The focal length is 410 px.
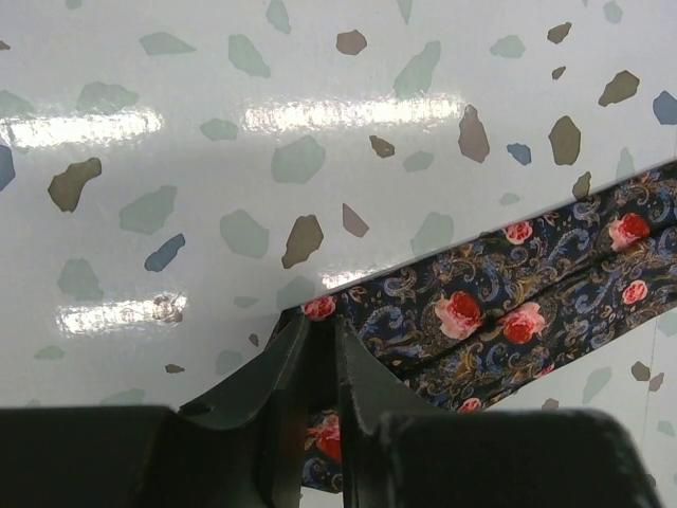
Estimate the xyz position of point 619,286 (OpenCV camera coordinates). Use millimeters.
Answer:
(116, 12, 173)

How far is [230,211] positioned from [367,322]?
0.063 meters

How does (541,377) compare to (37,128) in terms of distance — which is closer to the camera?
(37,128)

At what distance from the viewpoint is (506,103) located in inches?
6.01

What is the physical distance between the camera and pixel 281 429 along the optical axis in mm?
79

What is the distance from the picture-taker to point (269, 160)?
13.8 centimetres

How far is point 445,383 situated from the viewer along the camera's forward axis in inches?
6.32

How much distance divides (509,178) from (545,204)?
0.067 ft

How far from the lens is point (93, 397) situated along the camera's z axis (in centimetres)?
14.1

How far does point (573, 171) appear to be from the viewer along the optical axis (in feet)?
0.542

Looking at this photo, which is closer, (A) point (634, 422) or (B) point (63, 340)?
(B) point (63, 340)

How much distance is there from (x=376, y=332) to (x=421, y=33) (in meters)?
0.107

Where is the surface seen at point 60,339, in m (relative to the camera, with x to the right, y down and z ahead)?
(-0.094, 0.027, 0.135)

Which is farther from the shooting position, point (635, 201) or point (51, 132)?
point (635, 201)

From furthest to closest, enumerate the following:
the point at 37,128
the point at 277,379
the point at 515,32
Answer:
1. the point at 515,32
2. the point at 37,128
3. the point at 277,379

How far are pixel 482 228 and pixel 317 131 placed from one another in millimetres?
74

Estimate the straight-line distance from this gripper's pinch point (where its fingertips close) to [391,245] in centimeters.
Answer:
3.9

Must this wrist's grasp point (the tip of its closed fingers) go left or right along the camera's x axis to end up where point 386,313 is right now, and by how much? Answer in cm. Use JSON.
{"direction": "right", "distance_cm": 2.4}

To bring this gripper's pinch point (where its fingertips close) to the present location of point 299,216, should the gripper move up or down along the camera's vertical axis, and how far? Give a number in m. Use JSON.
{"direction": "up", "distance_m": 0.039}

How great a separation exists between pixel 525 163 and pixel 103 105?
0.486 ft

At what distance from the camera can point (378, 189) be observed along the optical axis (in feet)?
0.487

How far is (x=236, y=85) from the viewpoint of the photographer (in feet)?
0.429

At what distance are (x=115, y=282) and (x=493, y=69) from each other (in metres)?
0.151

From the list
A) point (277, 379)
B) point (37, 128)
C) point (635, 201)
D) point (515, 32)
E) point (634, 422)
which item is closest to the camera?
point (277, 379)

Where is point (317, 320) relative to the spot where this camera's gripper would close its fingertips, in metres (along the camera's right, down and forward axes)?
(-0.002, -0.002, 0.002)

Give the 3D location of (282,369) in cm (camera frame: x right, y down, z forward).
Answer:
(-1.4, 2.6, 9.4)

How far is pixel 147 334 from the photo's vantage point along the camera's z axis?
5.54 inches
